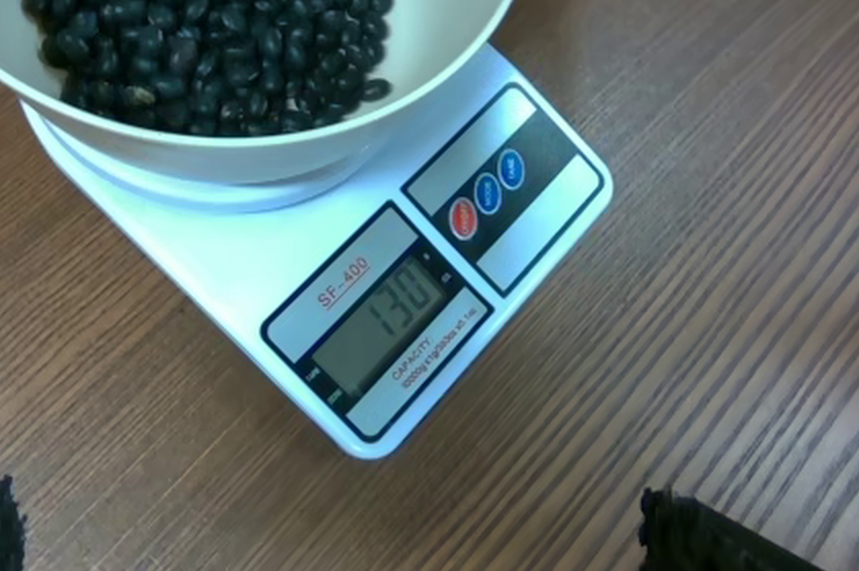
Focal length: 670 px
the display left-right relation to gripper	right
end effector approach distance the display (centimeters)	14.0
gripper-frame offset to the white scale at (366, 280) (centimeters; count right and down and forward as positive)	(0.7, 2.9, 14.2)
